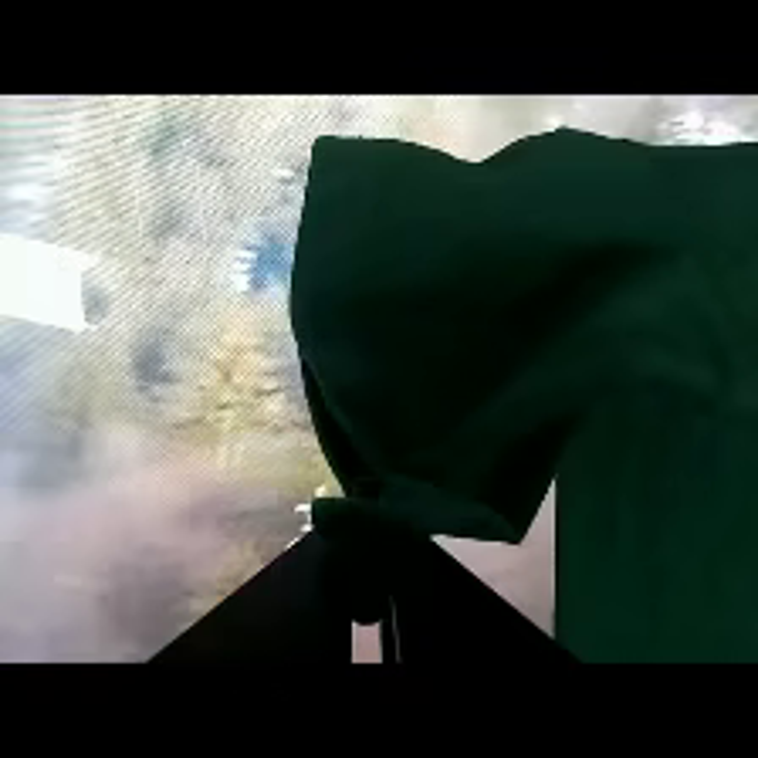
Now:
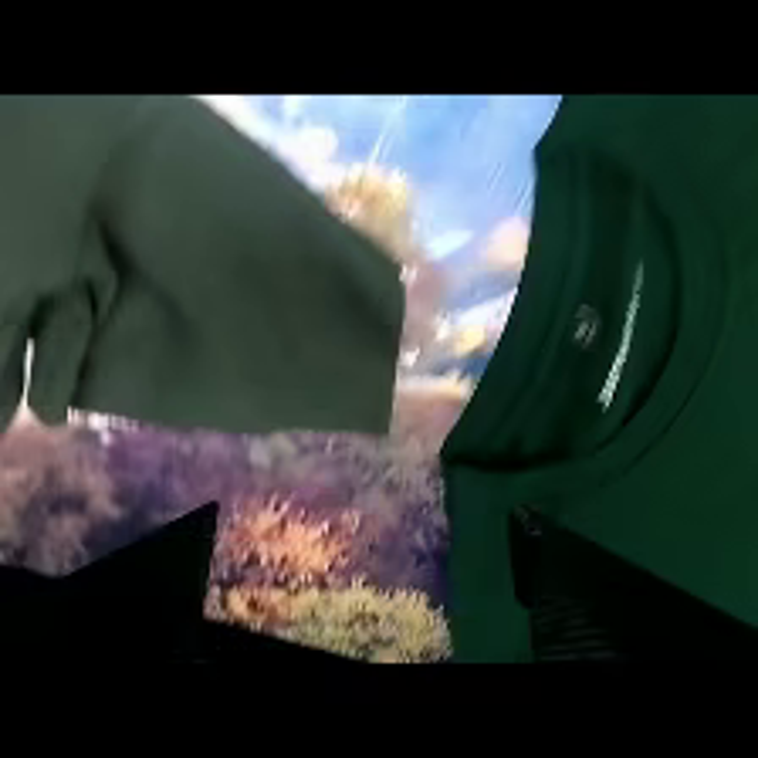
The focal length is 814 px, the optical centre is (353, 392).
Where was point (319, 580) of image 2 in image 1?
out of view
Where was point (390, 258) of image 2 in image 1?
out of view
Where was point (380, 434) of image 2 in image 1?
out of view
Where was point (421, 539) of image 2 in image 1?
out of view
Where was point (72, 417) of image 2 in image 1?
out of view
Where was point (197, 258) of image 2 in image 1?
out of view
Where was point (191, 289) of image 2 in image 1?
out of view
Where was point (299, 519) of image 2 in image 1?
out of view
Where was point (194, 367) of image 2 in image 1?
out of view
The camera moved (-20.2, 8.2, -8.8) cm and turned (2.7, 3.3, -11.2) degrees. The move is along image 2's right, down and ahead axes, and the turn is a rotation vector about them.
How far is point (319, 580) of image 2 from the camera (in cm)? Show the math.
Same point in image 1: out of view, so can't triangulate
Depth by eye ≈ 38.6 cm
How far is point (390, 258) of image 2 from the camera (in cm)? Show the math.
Same point in image 1: out of view, so can't triangulate
Depth by eye ≈ 33.6 cm
